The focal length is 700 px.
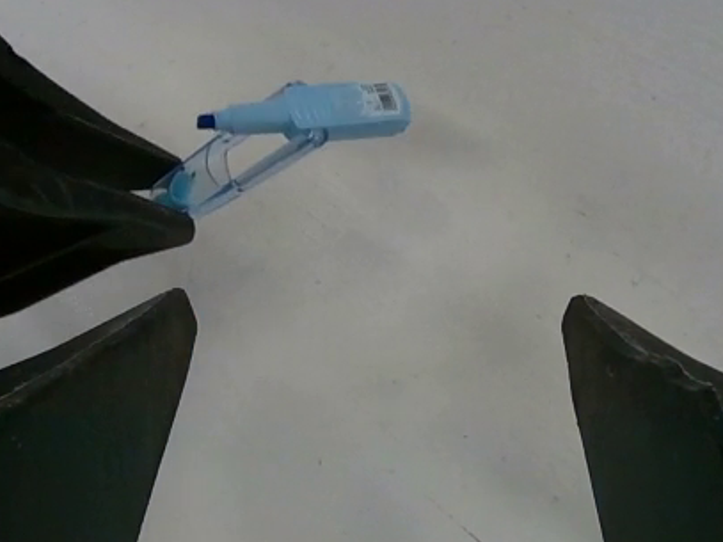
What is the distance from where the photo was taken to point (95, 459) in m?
0.108

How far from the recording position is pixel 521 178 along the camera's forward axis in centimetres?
33.2

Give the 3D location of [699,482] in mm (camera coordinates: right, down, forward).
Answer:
(41, 26, 83)

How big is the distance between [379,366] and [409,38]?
0.183m

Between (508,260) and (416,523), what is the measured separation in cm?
12.3

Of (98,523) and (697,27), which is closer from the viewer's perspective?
(98,523)

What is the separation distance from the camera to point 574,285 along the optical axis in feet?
1.011

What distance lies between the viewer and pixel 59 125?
9.32 inches

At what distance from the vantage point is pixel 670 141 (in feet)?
1.024

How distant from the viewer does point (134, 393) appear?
0.400 feet

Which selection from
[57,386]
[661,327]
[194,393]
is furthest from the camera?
[194,393]

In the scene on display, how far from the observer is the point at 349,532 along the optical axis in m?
0.310

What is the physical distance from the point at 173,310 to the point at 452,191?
224 millimetres

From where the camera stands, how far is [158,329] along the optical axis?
0.133 meters

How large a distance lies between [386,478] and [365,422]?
27 millimetres

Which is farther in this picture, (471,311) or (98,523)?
(471,311)

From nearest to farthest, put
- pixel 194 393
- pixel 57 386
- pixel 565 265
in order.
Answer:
pixel 57 386
pixel 565 265
pixel 194 393

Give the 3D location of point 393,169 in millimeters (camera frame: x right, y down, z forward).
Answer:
(17, -53, 358)

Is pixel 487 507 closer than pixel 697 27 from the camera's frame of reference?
Yes

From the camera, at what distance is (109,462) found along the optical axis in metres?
0.113

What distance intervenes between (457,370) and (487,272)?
0.048m

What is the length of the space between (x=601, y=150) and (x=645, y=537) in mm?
252

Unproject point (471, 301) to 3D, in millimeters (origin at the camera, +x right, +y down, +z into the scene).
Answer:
(51, 14, 323)
